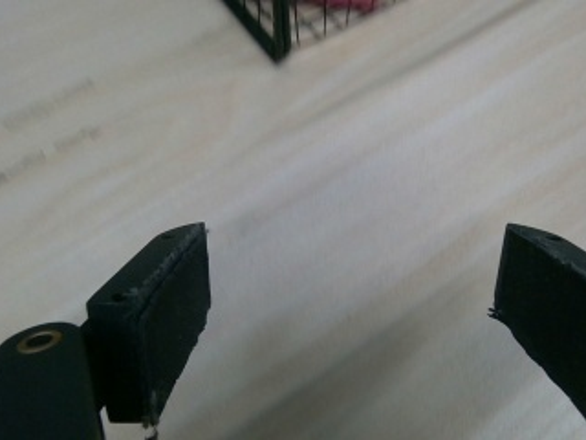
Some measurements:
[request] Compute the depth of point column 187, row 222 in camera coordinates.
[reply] Depth: 5.8 inches.
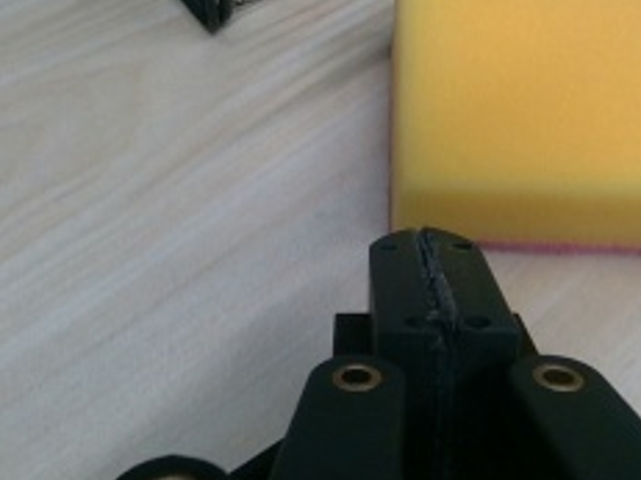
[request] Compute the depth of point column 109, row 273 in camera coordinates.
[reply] Depth: 5.6 inches.
